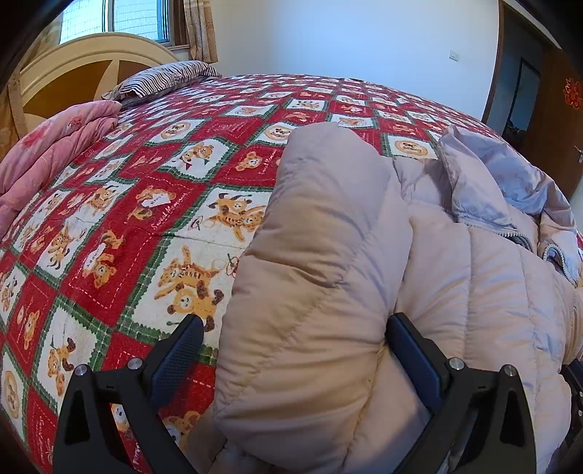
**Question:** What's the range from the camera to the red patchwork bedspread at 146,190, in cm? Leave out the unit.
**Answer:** 19.4

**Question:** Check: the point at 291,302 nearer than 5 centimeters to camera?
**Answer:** No.

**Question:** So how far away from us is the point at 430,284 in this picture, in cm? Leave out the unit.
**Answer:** 9.9

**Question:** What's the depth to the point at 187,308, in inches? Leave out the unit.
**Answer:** 4.8

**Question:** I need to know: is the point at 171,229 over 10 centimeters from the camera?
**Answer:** Yes.

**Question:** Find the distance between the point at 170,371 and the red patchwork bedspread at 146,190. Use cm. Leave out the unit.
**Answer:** 20.0

